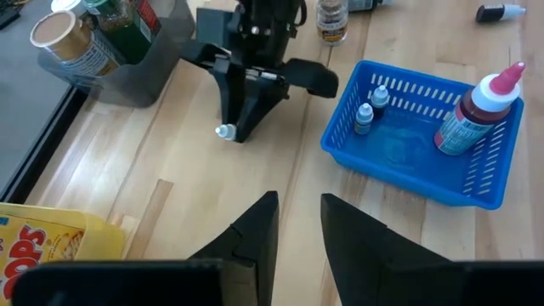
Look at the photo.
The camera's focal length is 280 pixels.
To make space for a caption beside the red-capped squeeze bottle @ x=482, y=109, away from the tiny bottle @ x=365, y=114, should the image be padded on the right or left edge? right
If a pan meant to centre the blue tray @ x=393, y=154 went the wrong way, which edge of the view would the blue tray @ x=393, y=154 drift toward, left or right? right
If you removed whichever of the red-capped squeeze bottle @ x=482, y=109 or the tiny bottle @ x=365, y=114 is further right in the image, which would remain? the tiny bottle
